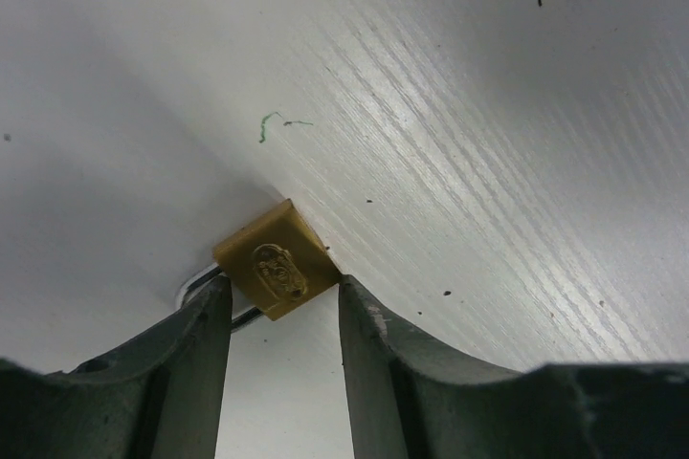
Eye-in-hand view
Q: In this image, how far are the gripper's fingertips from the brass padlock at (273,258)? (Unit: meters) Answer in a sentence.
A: The distance from the fingertips to the brass padlock at (273,258) is 0.012 m.
